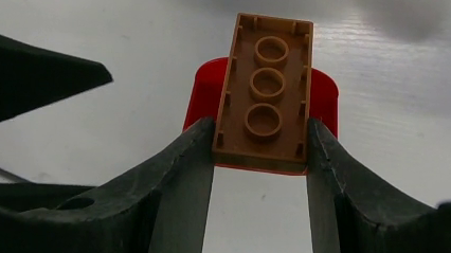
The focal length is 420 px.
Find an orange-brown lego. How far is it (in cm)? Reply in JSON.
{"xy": [260, 131], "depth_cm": 14.6}
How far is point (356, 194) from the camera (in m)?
0.080
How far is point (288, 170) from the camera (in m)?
0.142
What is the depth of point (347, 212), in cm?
6.9
